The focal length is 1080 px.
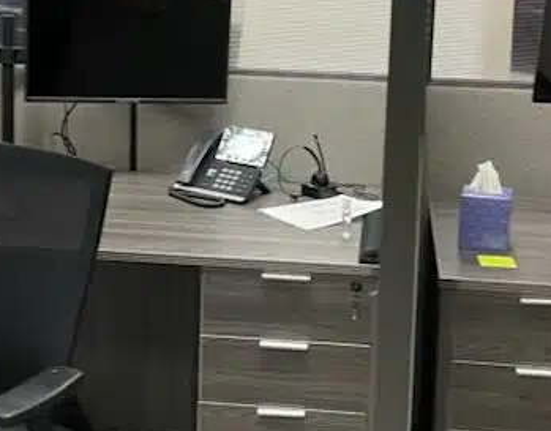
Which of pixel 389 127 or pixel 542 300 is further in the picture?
pixel 542 300

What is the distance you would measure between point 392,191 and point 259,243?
107cm

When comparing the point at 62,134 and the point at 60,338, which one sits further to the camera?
the point at 62,134

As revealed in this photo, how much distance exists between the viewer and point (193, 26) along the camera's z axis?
9.21 feet

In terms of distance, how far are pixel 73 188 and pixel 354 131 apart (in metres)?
1.05

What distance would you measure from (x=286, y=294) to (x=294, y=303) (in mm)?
27

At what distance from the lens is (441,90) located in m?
2.85

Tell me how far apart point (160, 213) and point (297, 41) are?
68 centimetres

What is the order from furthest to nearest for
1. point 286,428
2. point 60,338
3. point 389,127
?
point 286,428, point 60,338, point 389,127

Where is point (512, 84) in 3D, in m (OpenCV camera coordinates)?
(0.62, -0.34, 2.83)

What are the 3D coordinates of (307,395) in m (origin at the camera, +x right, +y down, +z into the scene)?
(0.07, 0.39, 2.42)

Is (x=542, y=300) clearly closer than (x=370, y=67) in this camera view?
Yes

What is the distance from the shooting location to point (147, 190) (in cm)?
287

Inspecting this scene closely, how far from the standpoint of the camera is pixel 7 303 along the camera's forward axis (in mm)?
2099

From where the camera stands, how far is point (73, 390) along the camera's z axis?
6.32 feet

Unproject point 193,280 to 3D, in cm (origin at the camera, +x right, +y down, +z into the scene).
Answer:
(-22, 17, 293)

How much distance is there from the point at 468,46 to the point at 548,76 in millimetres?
298

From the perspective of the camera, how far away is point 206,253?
93.3 inches

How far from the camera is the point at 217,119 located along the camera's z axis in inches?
117

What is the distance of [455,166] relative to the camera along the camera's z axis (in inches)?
114

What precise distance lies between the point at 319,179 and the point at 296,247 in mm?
459

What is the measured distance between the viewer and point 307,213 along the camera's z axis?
2672mm

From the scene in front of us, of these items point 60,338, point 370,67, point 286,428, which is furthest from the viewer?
point 370,67
